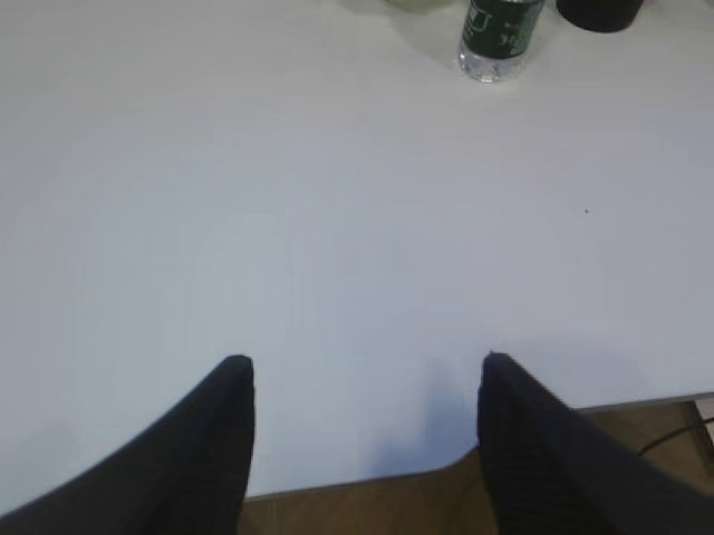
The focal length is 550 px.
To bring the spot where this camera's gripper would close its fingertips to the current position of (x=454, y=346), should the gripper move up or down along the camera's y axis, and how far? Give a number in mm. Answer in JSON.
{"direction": "down", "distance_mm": 32}

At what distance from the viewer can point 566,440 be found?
8.3 centimetres

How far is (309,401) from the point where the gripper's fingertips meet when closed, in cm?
23.0

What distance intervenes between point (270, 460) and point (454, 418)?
0.371 ft

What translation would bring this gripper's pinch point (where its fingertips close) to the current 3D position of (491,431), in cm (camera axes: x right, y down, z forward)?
(2.4, 0.4, -1.1)

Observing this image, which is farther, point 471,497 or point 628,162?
point 628,162

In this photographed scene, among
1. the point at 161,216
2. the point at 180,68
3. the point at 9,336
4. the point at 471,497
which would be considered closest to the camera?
the point at 471,497

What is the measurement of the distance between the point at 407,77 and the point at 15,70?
0.34 m

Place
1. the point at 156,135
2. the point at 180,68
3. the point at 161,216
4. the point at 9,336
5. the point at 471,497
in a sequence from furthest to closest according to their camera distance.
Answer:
the point at 180,68 > the point at 156,135 > the point at 161,216 > the point at 9,336 > the point at 471,497

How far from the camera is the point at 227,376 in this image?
10.5 cm

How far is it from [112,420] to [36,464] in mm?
44

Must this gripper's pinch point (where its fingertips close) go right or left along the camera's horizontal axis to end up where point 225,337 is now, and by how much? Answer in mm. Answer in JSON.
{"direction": "left", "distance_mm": 89}

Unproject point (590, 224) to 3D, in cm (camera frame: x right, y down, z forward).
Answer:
(17.7, -1.9, 41.9)

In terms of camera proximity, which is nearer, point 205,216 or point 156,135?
point 205,216

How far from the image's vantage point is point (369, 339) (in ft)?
1.19

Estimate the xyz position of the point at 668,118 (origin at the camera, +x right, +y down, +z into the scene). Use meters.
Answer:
(0.271, -0.114, 0.483)

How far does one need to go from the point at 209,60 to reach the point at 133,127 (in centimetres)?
9.8

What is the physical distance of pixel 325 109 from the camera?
18.63 inches

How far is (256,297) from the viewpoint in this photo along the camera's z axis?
377 mm

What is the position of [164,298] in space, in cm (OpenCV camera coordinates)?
(-13.1, 3.3, 37.4)

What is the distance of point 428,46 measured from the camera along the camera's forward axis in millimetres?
523

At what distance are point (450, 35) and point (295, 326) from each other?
0.34 metres

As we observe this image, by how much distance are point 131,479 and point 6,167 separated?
43.8 cm

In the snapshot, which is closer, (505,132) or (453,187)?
(453,187)

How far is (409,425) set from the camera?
0.33 m

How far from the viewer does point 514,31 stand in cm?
45.0

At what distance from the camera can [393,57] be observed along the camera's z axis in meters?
0.51
